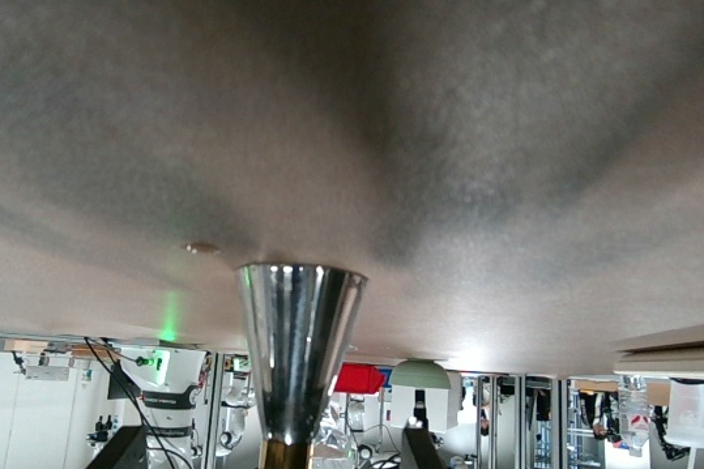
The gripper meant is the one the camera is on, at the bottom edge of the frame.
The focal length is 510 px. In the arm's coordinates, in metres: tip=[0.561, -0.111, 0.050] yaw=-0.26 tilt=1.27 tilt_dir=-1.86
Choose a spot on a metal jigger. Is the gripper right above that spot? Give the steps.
Metal jigger: pixel (293, 345)
Where the gripper would land: (282, 302)
Gap right in the picture ≈ 0.006 m
Gap up in the picture ≈ 0.029 m (as if seen from straight overhead; perspective puts the point's pixel below the landing spot)
Picture right, in the arm's axes = (cos(yaw), sin(yaw)) = (cos(-0.26), sin(-0.26)) = (0.966, -0.257)
Picture up, in the arm's axes = (-sin(yaw), cos(yaw)) = (0.257, 0.966)
Move = gap right · picture right + gap up · picture up = 0.006 · (0.966, -0.257) + 0.029 · (0.257, 0.966) = (0.013, 0.026) m
New position = tip + move = (0.561, -0.111) + (0.013, 0.026) = (0.574, -0.085) m
Distance to move = √(0.013² + 0.026²) = 0.029 m
Lined up (within 0.02 m)? 0.029 ≥ 0.02, so no
